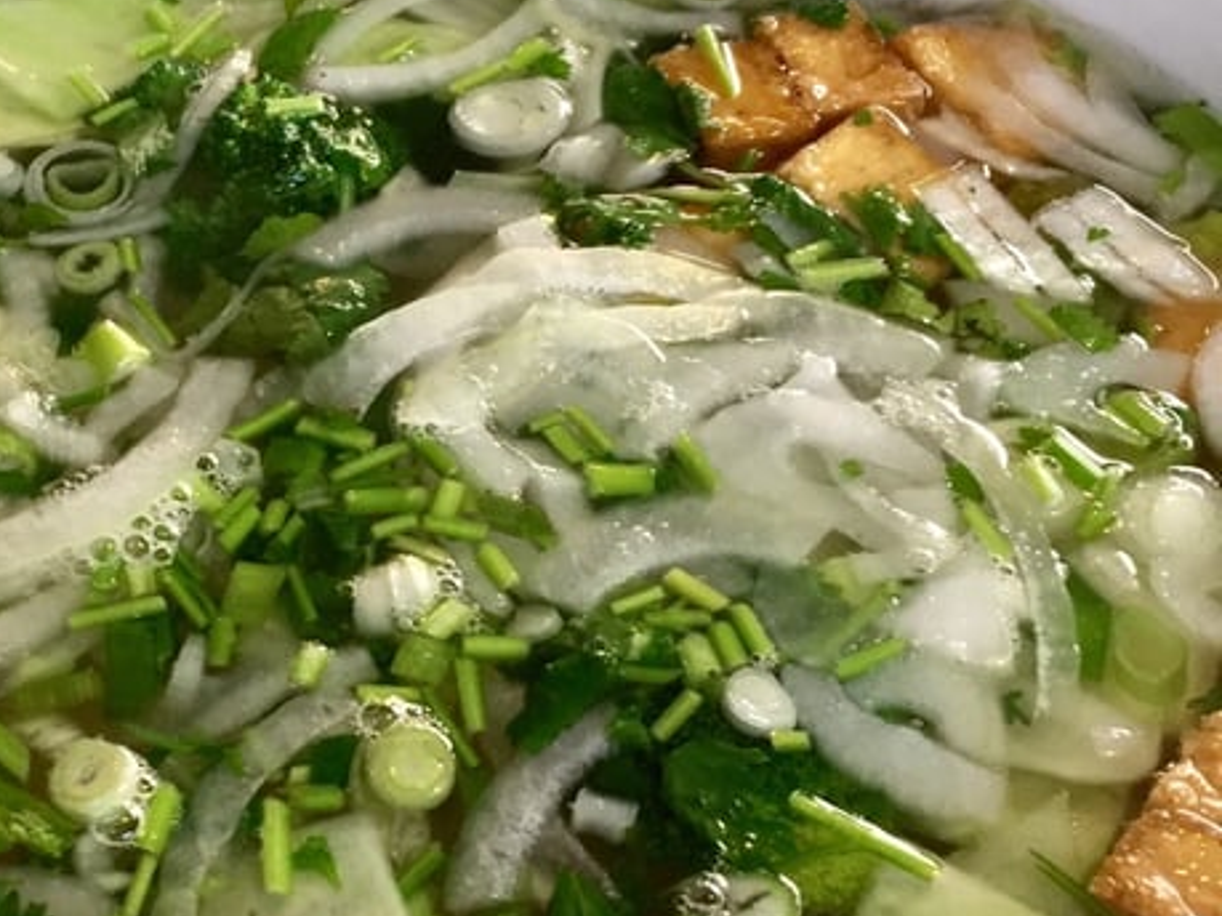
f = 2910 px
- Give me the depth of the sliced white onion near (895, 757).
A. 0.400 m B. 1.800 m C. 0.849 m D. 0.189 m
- A.
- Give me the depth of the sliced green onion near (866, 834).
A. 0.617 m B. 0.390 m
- B.
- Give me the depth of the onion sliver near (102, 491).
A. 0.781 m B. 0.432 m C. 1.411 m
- B.
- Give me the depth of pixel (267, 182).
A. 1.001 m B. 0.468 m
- B.
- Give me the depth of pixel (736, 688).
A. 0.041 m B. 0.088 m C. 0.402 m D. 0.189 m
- C.
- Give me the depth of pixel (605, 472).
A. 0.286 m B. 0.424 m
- B.
